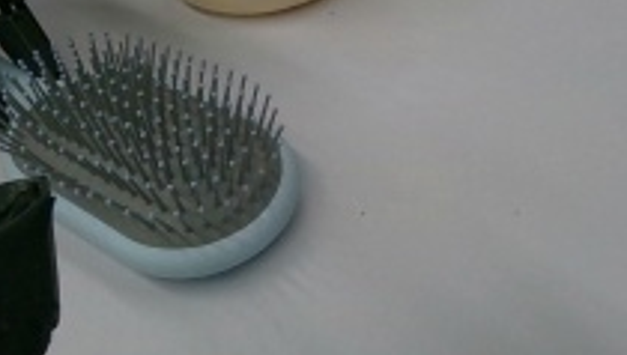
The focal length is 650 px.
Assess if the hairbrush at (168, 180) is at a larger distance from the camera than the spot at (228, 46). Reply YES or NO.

NO

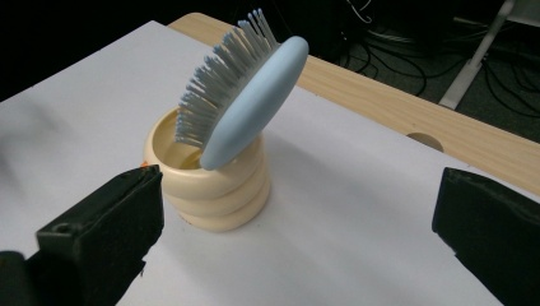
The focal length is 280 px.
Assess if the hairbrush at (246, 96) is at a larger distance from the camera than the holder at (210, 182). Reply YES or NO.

NO

